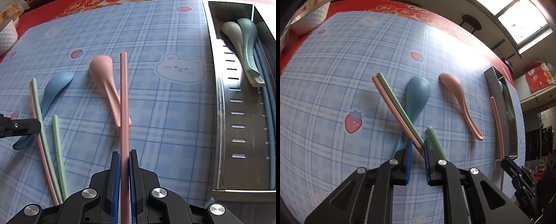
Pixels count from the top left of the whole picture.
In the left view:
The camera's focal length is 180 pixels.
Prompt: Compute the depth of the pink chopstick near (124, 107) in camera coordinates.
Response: The depth is 6 inches.

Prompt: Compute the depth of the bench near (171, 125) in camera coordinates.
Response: The depth is 7 inches.

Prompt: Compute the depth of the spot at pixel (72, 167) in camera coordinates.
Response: The depth is 7 inches.

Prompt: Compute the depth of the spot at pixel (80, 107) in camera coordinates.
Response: The depth is 9 inches.

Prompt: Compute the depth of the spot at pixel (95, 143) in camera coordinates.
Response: The depth is 8 inches.

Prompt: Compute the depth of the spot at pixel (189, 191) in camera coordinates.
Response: The depth is 6 inches.

